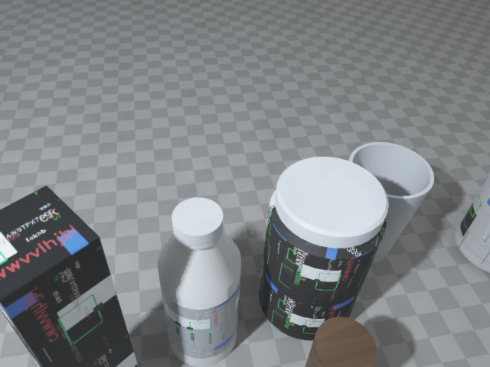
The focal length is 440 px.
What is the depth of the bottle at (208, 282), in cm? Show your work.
Real span ≈ 5.1 cm
Edges: (160, 282), (240, 282)
Span in the image = 240 - 160 = 80 px
Depth = focal length × real span / span in the image = 440 × 5.1 / 80 = 28.1 cm
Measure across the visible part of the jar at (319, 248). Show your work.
Real span ≈ 7.6 cm
Edges: (266, 228), (369, 268)
Span in the image = √((369 - 266)² + (268 - 228)²) = 110 px
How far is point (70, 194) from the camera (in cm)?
46.5
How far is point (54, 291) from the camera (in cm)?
18.7
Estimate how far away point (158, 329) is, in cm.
36.0
